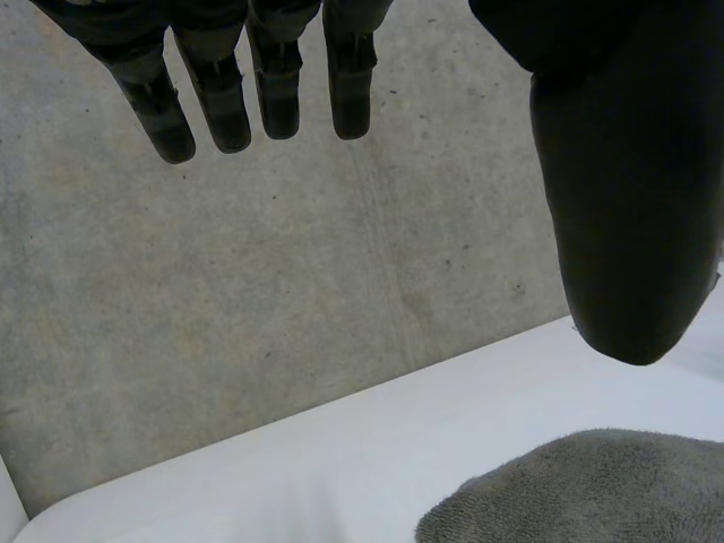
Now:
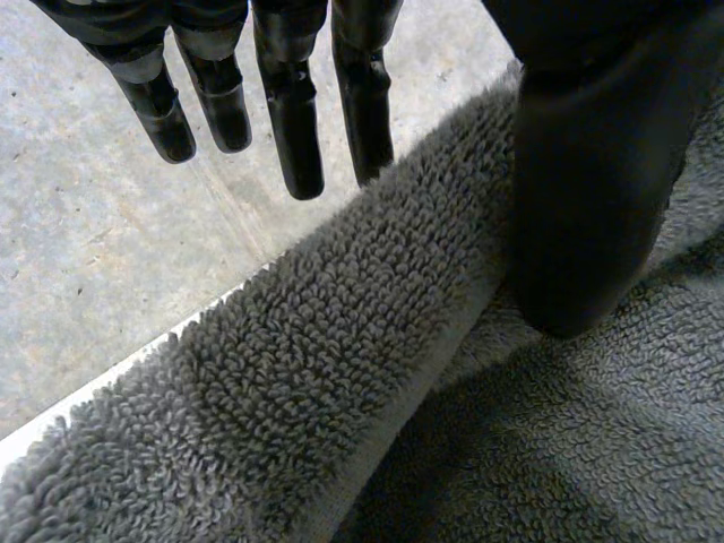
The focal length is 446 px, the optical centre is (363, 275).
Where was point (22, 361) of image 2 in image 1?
[212, 398]
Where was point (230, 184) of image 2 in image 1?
[404, 296]
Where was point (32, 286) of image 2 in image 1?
[237, 343]
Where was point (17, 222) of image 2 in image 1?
[244, 292]
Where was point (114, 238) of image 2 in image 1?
[306, 319]
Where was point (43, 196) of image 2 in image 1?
[268, 276]
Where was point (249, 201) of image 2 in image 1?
[415, 313]
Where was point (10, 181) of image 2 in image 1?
[250, 261]
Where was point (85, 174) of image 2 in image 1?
[301, 266]
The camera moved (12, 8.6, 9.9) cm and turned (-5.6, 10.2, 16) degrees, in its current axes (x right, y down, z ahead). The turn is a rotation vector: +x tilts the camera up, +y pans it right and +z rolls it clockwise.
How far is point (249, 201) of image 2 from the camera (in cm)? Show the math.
Match in image 1: (415, 313)
Lens distortion: small
With the camera's turn undone = (415, 313) rotated by (5.6, -10.2, -16) degrees = (339, 265)
Disparity in x = 339 - 249 = 90 px
Pixels from centre = 339 - 363 = -24 px
Depth = (focal length * move right - pixels from centre * move ahead) / disparity = (446 * 12 - (-24) * 9.9) / 90 = (5352 - (-237.6)) / 90 = 5589.6 / 90 = 62.1 cm
